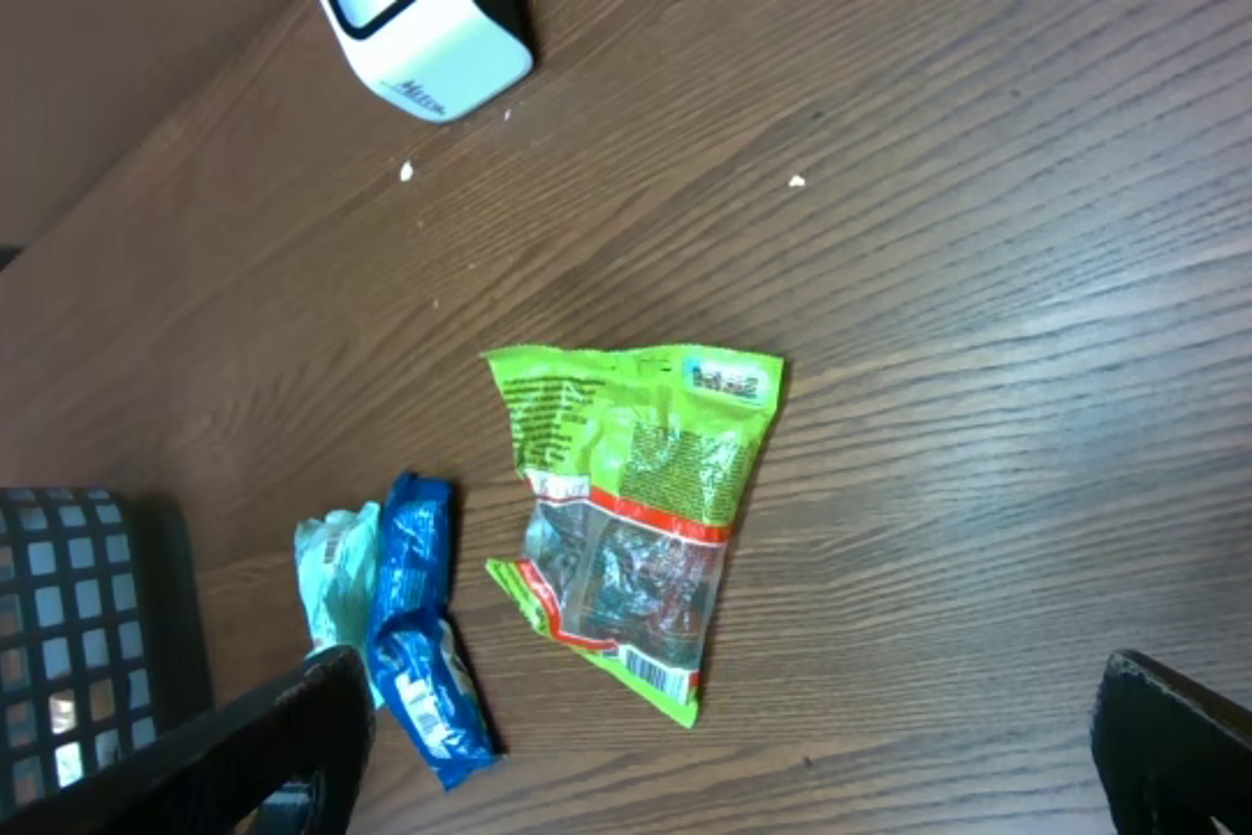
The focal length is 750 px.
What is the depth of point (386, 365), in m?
0.493
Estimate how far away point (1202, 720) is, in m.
0.073
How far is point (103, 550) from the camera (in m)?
0.562
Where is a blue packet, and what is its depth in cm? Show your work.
Location: (418, 671)
Endpoints: (394, 487), (447, 789)
Span in pixels = √((447 − 394)² + (789 − 487)²) = 307 px
True span ≈ 18.7 cm
Distance = focal length × true span ÷ span in pixels = 750 × 18.7 ÷ 307 = 45.7 cm
